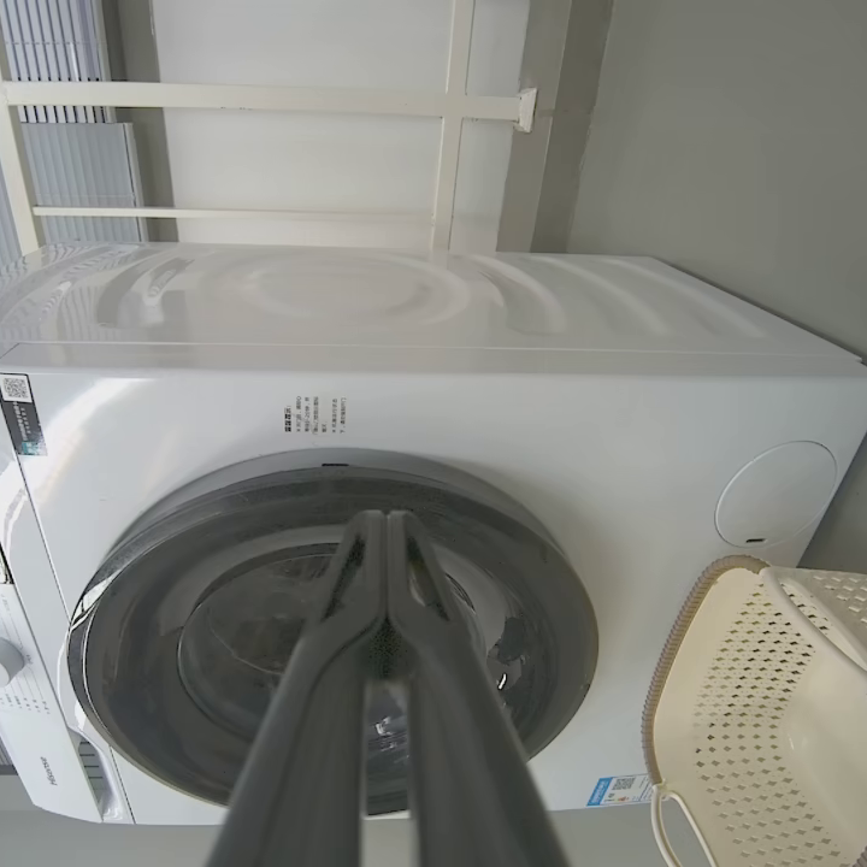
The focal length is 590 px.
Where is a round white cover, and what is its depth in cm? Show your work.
Location: (774, 494)
Endpoints: (725, 539), (831, 454)
Apparent size = √((831 - 725)² + (539 - 454)²) = 136 px
Physical size ≈ 9.9 cm
Depth = focal length × physical size / apparent size = 590 × 9.9 / 136 = 42.9 cm
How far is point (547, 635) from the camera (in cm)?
45.9
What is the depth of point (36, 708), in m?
0.537
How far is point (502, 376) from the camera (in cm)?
39.4
